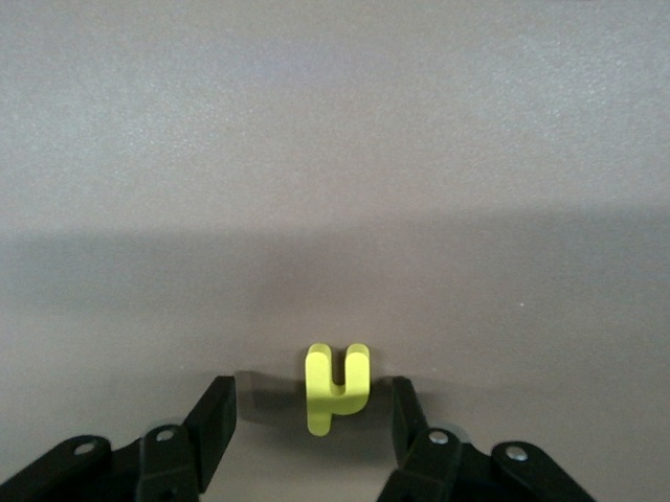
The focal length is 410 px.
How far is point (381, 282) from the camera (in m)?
0.145
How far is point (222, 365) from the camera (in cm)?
15.6
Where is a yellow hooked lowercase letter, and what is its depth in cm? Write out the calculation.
Location: (335, 389)
Edge pixels: (306, 390), (370, 390)
Span in pixels = 370 - 306 = 64 px
Actual span ≈ 2.3 cm
Distance from the camera = focal length × actual span / span in pixels = 410 × 2.3 / 64 = 14.7 cm
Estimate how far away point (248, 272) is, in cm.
14.8
